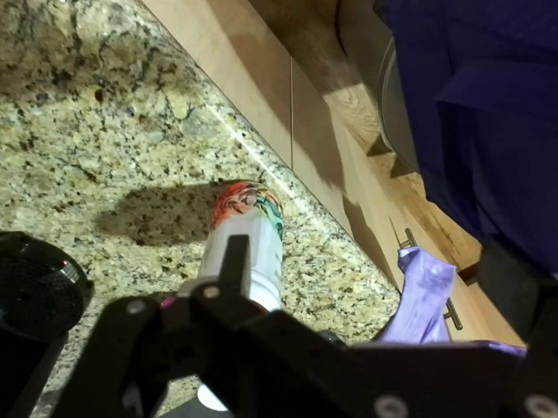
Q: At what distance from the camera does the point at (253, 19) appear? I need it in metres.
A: roughly 0.985 metres
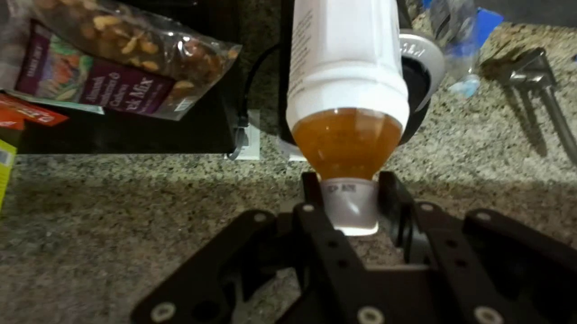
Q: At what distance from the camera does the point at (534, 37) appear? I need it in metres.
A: roughly 0.758 metres
